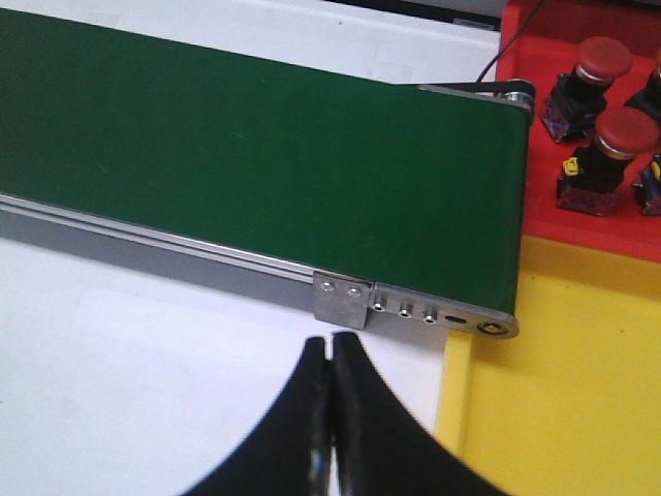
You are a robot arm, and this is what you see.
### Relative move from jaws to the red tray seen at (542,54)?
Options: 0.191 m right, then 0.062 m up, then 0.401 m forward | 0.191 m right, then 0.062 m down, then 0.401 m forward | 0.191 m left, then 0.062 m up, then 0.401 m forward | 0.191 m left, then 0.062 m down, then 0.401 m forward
0.191 m right, then 0.062 m up, then 0.401 m forward

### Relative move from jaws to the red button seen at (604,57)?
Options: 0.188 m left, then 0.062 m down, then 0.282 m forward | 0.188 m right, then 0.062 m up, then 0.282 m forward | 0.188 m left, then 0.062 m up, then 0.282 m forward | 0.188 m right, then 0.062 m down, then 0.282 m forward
0.188 m right, then 0.062 m up, then 0.282 m forward

